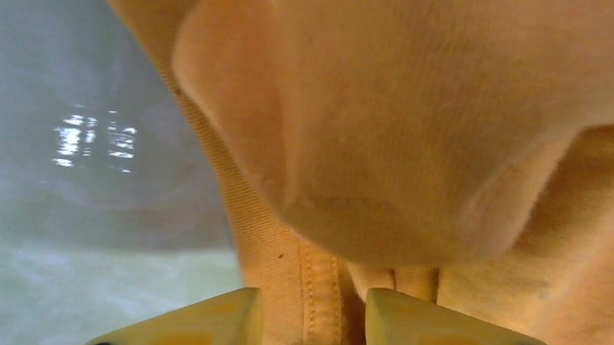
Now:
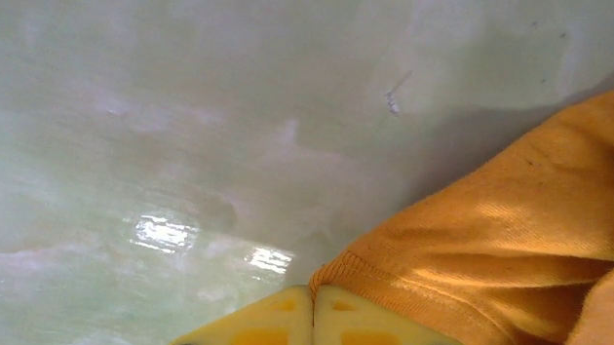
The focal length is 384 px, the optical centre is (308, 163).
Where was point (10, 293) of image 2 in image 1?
out of view
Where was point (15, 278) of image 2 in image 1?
out of view
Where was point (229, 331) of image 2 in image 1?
on the gripper
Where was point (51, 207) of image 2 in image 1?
out of view
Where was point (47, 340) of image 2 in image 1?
out of view
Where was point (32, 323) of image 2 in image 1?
out of view
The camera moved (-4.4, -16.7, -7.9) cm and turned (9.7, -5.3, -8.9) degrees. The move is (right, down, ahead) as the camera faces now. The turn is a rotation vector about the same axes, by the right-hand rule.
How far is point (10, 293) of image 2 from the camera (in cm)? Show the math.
Same point in image 1: out of view, so can't triangulate
Depth by eye ≈ 10.6 cm
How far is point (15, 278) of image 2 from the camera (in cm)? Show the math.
Same point in image 1: out of view, so can't triangulate
Depth by eye ≈ 10.4 cm
